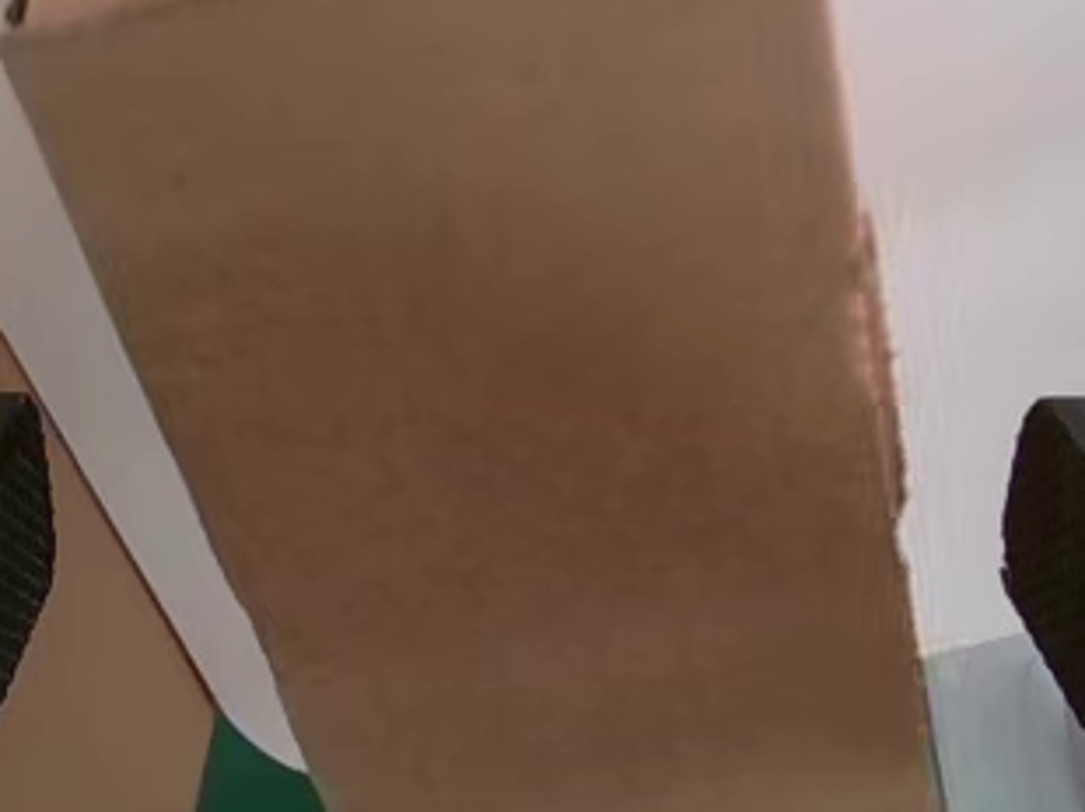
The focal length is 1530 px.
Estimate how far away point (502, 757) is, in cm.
12.8
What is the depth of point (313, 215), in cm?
10.0
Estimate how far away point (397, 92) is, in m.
0.095
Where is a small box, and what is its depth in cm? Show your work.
Location: (498, 390)
Edge pixels: (160, 419), (880, 290)
Size in the image = √((880 − 160)² + (419 − 290)²) = 731 px
Physical size ≈ 5.1 cm
Distance from the camera = focal length × physical size ÷ size in the image = 1530 × 5.1 ÷ 731 = 10.7 cm
